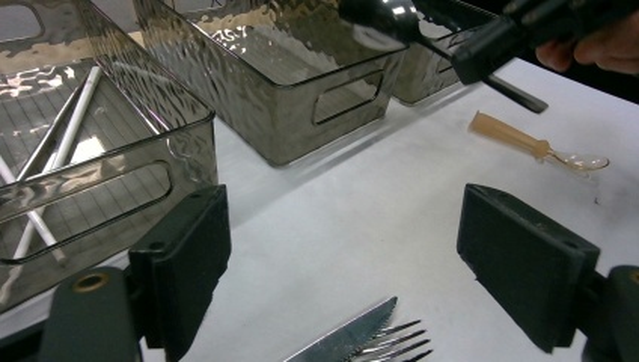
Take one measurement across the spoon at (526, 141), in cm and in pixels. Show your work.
Physical size ≈ 13.2 cm
Opposite edges: (471, 122), (600, 168)
Apparent size = √((600 − 471)² + (168 − 122)²) = 137 px
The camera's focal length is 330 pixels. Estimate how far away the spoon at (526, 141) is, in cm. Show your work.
Distance from the camera = focal length × physical size / apparent size = 330 × 13.2 / 137 = 31.8 cm
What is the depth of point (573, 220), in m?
0.275
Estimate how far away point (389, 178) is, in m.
0.283
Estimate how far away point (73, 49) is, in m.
0.336
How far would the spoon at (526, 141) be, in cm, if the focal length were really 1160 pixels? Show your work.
Distance from the camera = focal length × physical size / apparent size = 1160 × 13.2 / 137 = 111.8 cm
